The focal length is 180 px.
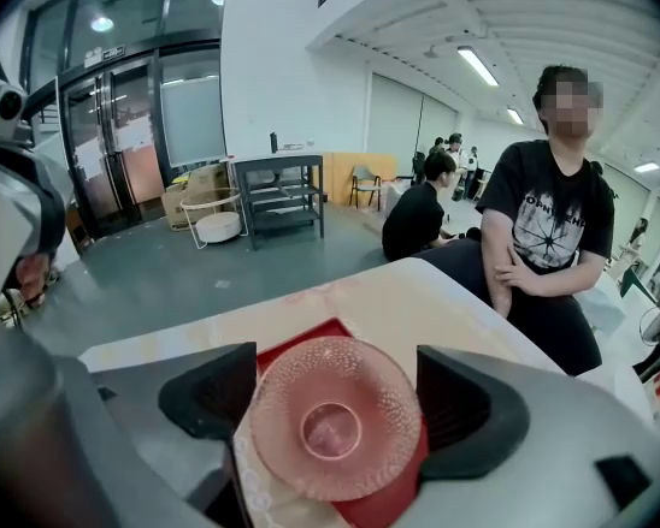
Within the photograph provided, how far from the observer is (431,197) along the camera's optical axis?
1037 mm

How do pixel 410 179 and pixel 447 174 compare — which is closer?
pixel 447 174

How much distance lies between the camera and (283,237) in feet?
5.761

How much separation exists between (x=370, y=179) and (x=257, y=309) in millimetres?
3243

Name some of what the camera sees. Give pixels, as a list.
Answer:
- pink dimpled glass cup [335,416]
- red tray [396,491]

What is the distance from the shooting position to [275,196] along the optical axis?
1491 millimetres

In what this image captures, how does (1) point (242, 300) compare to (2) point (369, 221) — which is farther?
(2) point (369, 221)

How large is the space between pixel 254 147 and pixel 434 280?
9.066 ft

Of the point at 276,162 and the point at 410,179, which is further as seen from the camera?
the point at 410,179

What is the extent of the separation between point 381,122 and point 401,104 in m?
0.637

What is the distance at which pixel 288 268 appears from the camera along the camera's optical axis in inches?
53.23

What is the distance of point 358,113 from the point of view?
2.388 metres

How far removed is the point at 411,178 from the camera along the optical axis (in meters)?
3.638

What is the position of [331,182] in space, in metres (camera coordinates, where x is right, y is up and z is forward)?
(0.026, 1.354, 2.820)

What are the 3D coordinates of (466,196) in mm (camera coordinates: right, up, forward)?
(3744, 1810, 4046)

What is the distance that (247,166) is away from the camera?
3.696 feet

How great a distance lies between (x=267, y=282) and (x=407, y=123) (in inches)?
153.00

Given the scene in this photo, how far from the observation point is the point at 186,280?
116.1 cm
